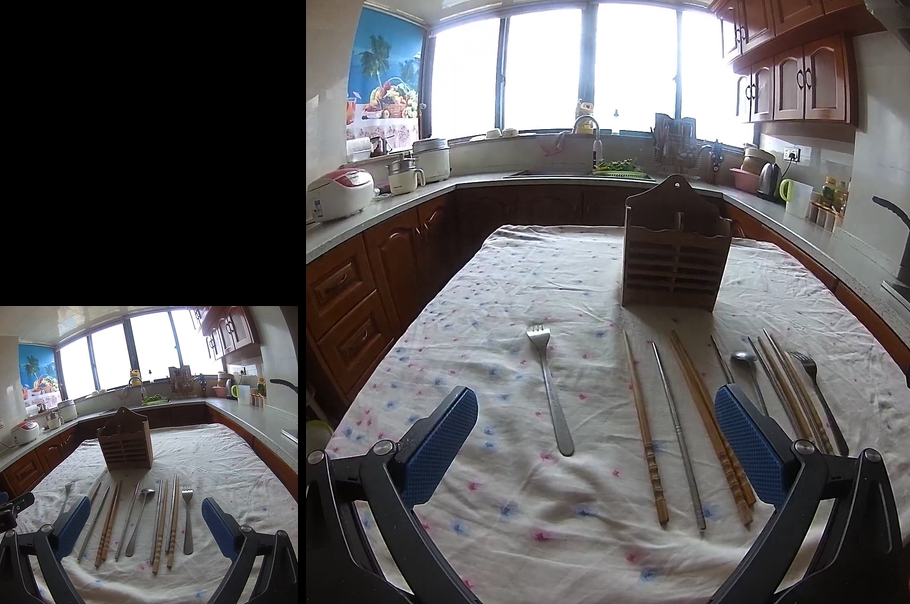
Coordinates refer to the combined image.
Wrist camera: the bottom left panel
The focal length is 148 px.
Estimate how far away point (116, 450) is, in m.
0.436
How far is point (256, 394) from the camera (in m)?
0.873
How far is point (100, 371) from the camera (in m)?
2.004
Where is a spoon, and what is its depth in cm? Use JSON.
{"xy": [140, 520], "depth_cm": 26.9}
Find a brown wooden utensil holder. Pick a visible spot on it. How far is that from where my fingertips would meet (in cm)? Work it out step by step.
Where the fingertips would meet: at (146, 497), depth ≈ 12.9 cm
Brown wooden utensil holder: at (126, 448), depth ≈ 42.7 cm
Ahead = object depth − fingertip depth = 42.7 − 12.9 = 29.8 cm
Right of the fingertips ≈ -5.5 cm
Down from the fingertips ≈ -6.1 cm
Total distance = √(ahead² + right² + down²) = √(29.8² + (-5.5)² + (-6.1)²) = 30.9 cm
